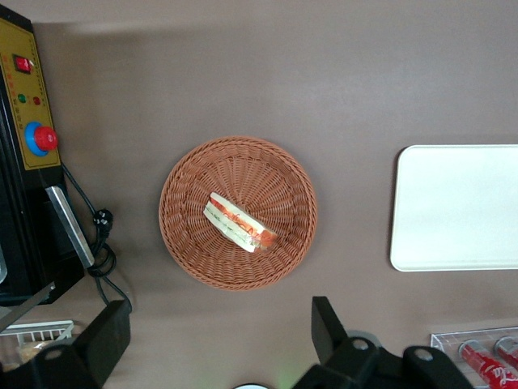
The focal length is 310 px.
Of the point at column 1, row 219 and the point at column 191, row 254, the point at column 191, row 254 is lower.
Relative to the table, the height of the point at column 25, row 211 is 13.0 cm.
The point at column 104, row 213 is 2.3 cm above the table.
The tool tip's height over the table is 47.1 cm.
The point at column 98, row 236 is 2.2 cm above the table.
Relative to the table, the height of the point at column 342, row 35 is 0.0 cm.
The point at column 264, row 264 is 2.6 cm above the table.
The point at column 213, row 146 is 5.2 cm above the table.
